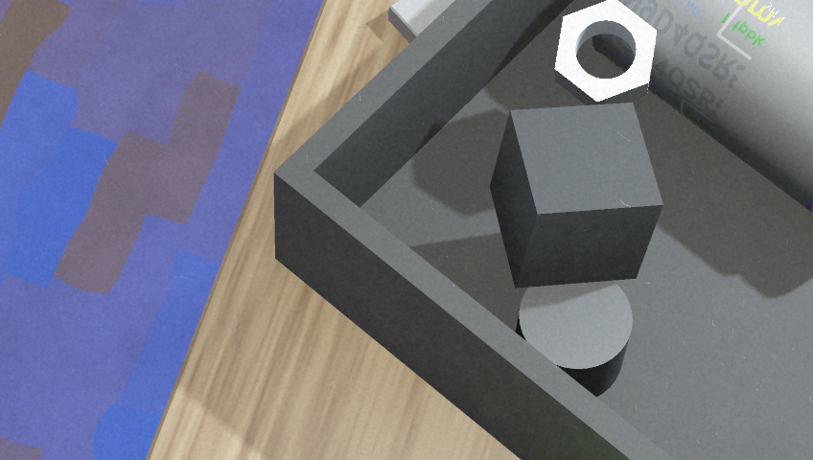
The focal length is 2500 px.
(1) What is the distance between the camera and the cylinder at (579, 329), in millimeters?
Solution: Approximately 1001 mm.
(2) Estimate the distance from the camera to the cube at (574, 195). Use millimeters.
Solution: Approximately 970 mm.
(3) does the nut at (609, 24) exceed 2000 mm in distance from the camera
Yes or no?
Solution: No.
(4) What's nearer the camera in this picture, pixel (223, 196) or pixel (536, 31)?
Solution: Pixel (536, 31).
